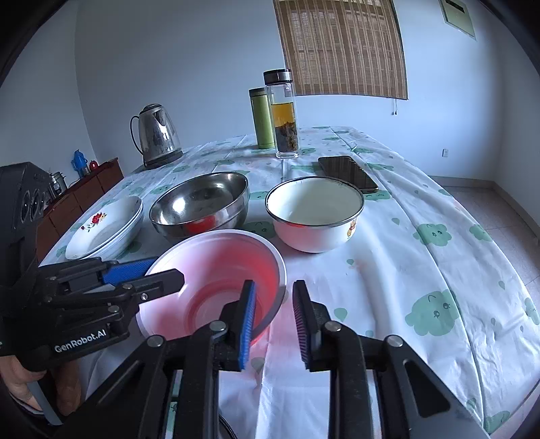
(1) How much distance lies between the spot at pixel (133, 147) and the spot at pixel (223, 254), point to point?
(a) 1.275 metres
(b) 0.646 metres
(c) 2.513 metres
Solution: c
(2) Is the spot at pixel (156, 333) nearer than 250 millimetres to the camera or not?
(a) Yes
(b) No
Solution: a
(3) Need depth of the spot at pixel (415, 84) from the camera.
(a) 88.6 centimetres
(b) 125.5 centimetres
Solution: b
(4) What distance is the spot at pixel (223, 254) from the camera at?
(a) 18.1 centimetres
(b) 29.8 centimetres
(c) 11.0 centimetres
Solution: a
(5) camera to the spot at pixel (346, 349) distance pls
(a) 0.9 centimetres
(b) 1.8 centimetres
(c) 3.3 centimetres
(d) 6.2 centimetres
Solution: d
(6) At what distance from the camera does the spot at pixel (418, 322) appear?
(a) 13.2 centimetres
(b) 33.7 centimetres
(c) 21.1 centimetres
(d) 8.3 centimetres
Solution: a
